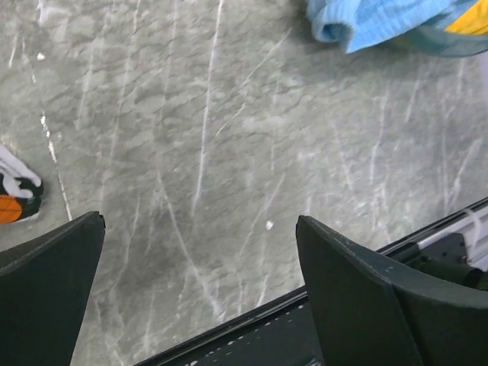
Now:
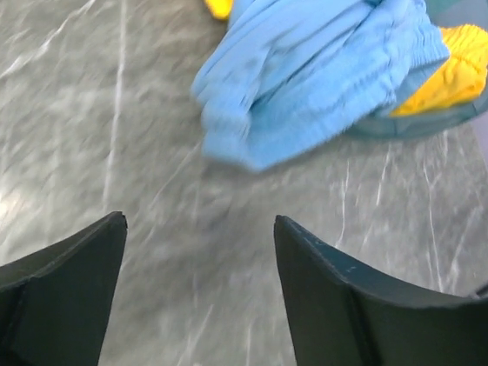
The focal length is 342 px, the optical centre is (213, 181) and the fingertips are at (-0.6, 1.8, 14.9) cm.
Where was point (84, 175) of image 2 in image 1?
[195, 48]
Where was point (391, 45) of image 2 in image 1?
out of view
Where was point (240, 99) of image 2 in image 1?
out of view
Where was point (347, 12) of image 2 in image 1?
out of view
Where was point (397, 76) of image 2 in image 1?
out of view
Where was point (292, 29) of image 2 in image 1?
out of view
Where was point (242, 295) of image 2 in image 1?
[306, 171]
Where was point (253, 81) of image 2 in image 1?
out of view
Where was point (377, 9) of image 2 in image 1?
out of view
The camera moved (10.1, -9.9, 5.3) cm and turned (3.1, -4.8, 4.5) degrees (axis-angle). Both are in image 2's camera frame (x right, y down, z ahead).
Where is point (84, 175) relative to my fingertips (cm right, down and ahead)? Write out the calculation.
Match in image 1: (195, 48)
Lens distortion: small
Without the rotation = (195, 48) rotated by (-3.1, 4.8, -4.5) degrees = (214, 70)
Disparity in x = 214 - 84 = 130 px
Pixels from centre = 214 - 213 = 1 px
Depth = (focal length * move right - pixels from centre * move ahead) / disparity = (342 * 10.1 - 1 * 5.3) / 130 = (3454.2 - 5.3) / 130 = 3448.9 / 130 = 26.5 cm
Right of the camera = (x - centre x) * depth / focal length = (84 - 213) * 26.5 / 342 = -10.0 cm
Down from the camera = (y - centre y) * depth / focal length = (175 - 181) * 26.5 / 342 = -0.5 cm
From the fingertips = (right, down, depth) - fingertips = (-10.0, -0.5, 26.5) - (-0.6, 1.8, 14.9) = (-9.4, -2.3, 11.6) cm
If I closed now, would that point be between the fingertips? no
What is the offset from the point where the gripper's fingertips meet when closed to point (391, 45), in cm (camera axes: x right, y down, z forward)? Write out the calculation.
Match in image 1: out of view, so can't triangulate
Depth by eye: about 23.3 cm
Right of the camera: about 12.3 cm
Down from the camera: about -9.4 cm
From the fingertips = (right, down, depth) - fingertips = (12.3, -9.4, 23.3) - (-0.6, 1.8, 14.9) = (12.9, -11.2, 8.4) cm
If I closed now, would that point be between the fingertips? no
